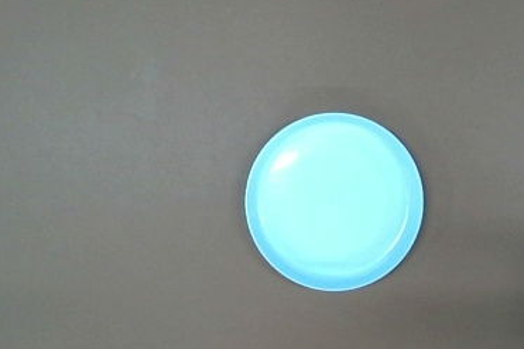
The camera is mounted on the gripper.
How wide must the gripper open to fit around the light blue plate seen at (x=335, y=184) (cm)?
18.5
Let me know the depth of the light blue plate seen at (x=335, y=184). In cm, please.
58.3
